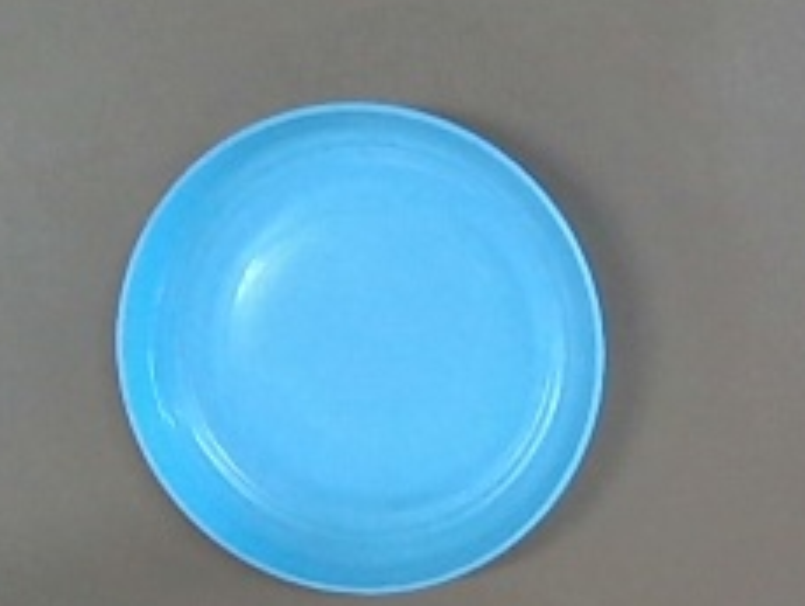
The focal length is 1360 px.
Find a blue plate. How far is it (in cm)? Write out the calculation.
Pixel: (362, 341)
Opposite edges: (186, 174), (535, 523)
Span in the image = sqrt((535 - 186)^2 + (523 - 174)^2) = 494 px
True span: about 19.9 cm
Distance from the camera = focal length * true span / span in the image = 1360 * 19.9 / 494 = 54.8 cm
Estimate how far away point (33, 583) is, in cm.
59.9
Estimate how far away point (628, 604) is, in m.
0.588
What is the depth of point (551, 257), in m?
0.549
